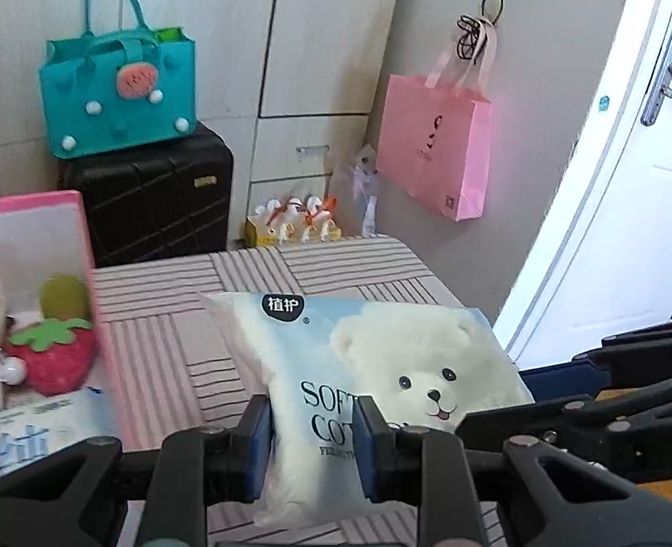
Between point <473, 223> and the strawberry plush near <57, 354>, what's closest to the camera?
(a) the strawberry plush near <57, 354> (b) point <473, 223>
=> a
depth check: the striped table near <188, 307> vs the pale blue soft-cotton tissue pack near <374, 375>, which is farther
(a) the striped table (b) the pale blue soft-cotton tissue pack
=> a
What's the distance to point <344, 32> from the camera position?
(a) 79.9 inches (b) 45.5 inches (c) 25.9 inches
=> b
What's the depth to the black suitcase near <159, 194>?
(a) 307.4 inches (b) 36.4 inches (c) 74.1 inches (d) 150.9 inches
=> b
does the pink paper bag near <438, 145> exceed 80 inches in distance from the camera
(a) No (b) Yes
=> a
